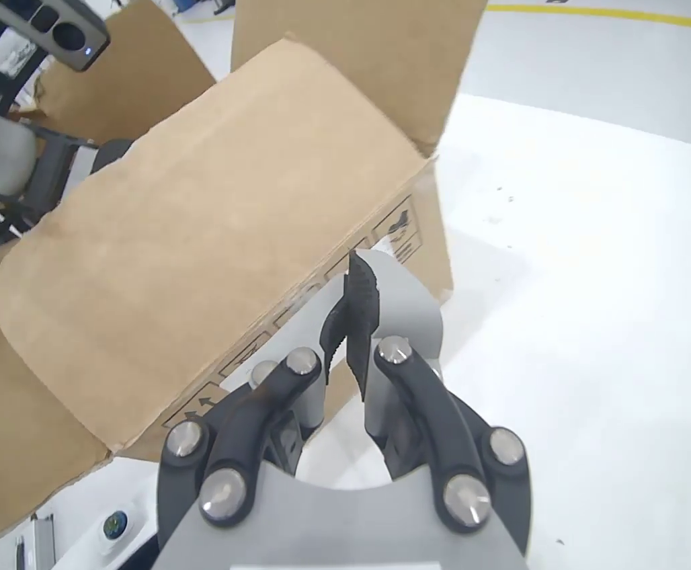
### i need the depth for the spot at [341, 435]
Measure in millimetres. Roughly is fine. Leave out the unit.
284

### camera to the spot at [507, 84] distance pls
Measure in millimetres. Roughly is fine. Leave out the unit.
1413

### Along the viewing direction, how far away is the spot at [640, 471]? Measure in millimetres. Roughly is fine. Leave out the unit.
198

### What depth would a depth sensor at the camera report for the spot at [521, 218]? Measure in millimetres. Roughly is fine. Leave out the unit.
329

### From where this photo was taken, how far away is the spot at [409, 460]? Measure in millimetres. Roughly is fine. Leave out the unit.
73

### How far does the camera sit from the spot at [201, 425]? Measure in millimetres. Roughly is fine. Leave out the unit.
71

